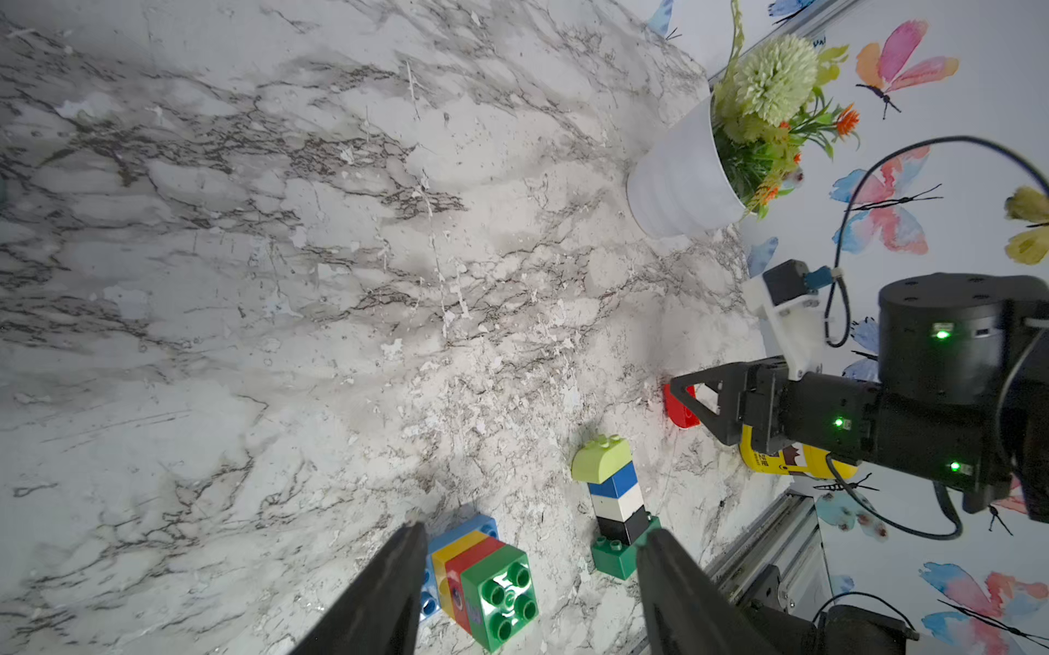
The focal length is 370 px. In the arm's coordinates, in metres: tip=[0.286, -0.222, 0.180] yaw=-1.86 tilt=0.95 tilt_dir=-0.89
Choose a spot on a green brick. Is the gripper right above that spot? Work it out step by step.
Green brick: pixel (497, 581)
Where the gripper would land: (356, 485)
Gap right in the picture ≈ 0.052 m
Gap up in the picture ≈ -0.040 m
Picture right, in the arm's axes = (cos(yaw), sin(yaw)) = (cos(-1.86), sin(-1.86)) = (-0.285, -0.958)
Picture up, in the arm's axes = (-sin(yaw), cos(yaw)) = (0.958, -0.285)
Move = gap right × picture right + gap up × picture up = 0.052 × (-0.285, -0.958) + (-0.040) × (0.958, -0.285) = (-0.053, -0.038) m
Goal = tip + move = (0.286, -0.222) + (-0.053, -0.038) = (0.233, -0.260) m
Length of the move = √((-0.053)² + (-0.038)²) = 0.065 m
Lined up (within 0.02 m)? 0.065 ≥ 0.02, so no
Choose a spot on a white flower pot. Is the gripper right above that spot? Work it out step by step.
White flower pot: pixel (683, 198)
Where the gripper would land: (356, 485)
Gap right in the picture ≈ 0.276 m
Gap up in the picture ≈ 0.256 m
Picture right, in the arm's axes = (cos(yaw), sin(yaw)) = (cos(-1.86), sin(-1.86)) = (-0.285, -0.958)
Picture up, in the arm's axes = (-sin(yaw), cos(yaw)) = (0.958, -0.285)
Move = gap right × picture right + gap up × picture up = 0.276 × (-0.285, -0.958) + 0.256 × (0.958, -0.285) = (0.167, -0.337) m
Goal = tip + move = (0.286, -0.222) + (0.167, -0.337) = (0.453, -0.559) m
Length of the move = √(0.167² + (-0.337)²) = 0.376 m
Lined up (within 0.02 m)? 0.376 ≥ 0.02, so no
